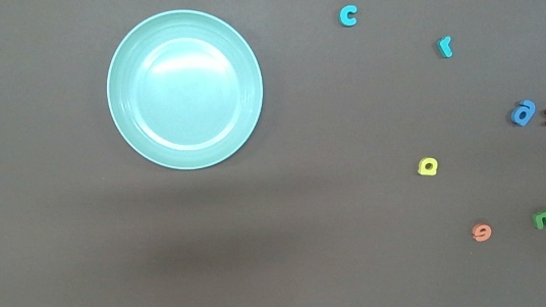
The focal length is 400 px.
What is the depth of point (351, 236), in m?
0.580
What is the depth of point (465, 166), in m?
0.567
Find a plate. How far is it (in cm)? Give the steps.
Position in the image: (185, 87)
Opposite edges: (184, 10), (184, 168)
Span in pixels = 168 - 10 = 158 px
Actual span: about 19.6 cm
Distance = focal length * actual span / span in pixels = 400 * 19.6 / 158 = 49.6 cm
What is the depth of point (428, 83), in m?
0.537
